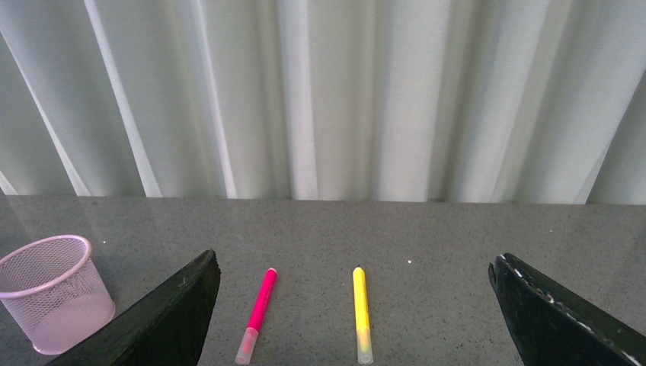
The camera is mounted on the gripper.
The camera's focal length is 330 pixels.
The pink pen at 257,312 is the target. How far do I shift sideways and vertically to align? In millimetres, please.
89 to the left, then 265 down

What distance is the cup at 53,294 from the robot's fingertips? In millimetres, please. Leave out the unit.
382

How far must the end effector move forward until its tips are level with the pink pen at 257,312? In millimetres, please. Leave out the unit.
196

